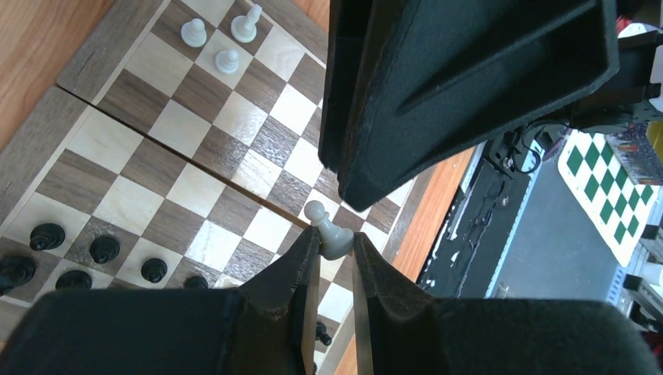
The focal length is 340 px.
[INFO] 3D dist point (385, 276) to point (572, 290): 62.5 cm
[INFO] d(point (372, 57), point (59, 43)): 23.6 cm
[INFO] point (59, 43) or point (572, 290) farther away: Point (572, 290)
